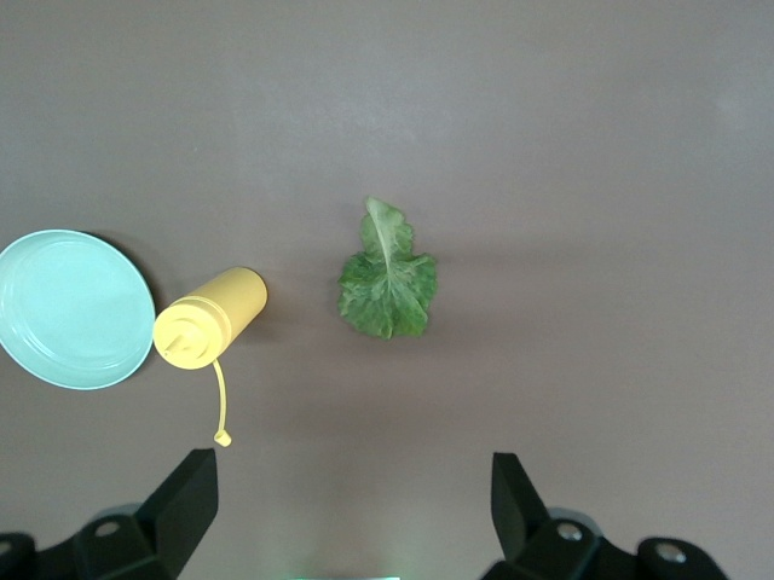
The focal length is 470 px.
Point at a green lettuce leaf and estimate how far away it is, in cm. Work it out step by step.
Location: (388, 284)
Endpoints: (371, 335), (409, 224)
Apparent span = √((409 - 371)² + (335 - 224)²) = 117 px
Real span ≈ 14.3 cm
Distance from the camera = focal length × real span / apparent span = 470 × 14.3 / 117 = 57.4 cm
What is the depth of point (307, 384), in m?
0.60
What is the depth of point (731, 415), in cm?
61.2
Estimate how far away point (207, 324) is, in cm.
40.8
